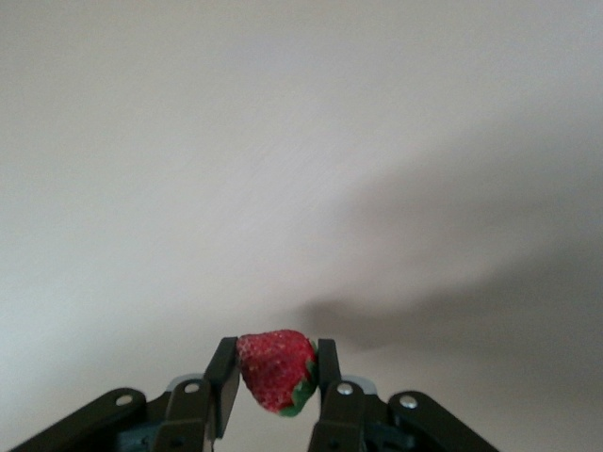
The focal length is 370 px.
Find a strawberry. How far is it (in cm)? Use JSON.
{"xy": [277, 368], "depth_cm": 12.7}
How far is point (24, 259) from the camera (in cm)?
23.9
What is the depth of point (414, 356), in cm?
18.8
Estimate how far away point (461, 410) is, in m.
0.186
